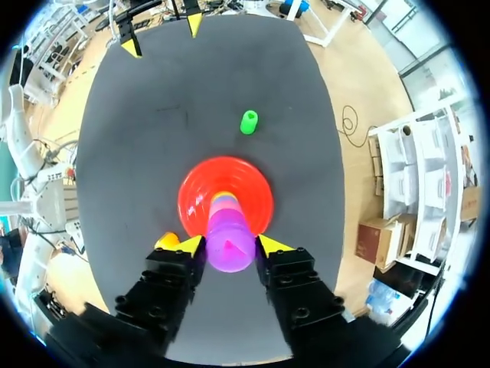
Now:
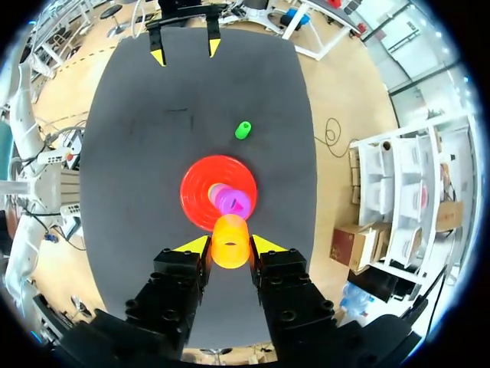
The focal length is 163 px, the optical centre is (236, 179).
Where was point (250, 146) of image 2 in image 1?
[259, 141]
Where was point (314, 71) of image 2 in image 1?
[322, 58]
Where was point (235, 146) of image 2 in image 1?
[241, 143]
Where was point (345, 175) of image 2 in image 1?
[367, 165]
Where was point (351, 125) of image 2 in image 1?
[367, 111]
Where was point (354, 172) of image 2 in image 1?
[375, 161]
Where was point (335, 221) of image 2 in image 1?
[360, 216]
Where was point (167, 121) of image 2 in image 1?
[160, 122]
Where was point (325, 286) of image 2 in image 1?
[350, 284]
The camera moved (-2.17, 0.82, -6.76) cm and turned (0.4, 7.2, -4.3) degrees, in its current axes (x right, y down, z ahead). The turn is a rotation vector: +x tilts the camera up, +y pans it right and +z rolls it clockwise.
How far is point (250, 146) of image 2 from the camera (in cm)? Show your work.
Same point in image 1: (259, 141)
Lens distortion: small
Corrected for the turn = (259, 141) rotated by (-0.4, -7.2, 4.3) degrees = (241, 144)
Parallax in x = 241 - 250 = -9 px, too small to triangulate
Depth ≈ 38.3 cm
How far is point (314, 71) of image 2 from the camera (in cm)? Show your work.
Same point in image 1: (322, 58)
Lens distortion: too large to triangulate
Depth ≈ 129.4 cm
